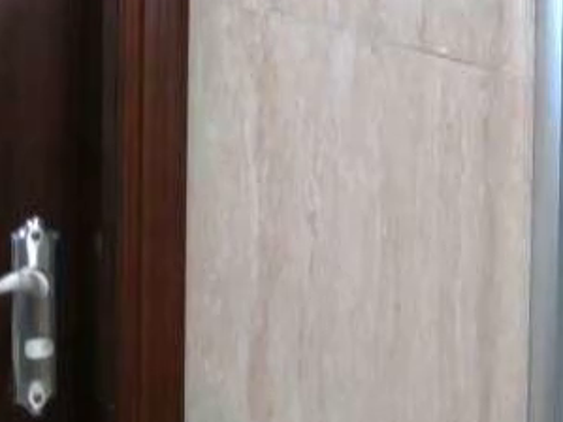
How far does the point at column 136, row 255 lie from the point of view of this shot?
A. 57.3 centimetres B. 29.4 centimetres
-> A. 57.3 centimetres
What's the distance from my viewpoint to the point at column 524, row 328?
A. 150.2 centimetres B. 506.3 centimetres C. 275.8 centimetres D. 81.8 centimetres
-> D. 81.8 centimetres
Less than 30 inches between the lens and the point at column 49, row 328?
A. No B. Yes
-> B. Yes
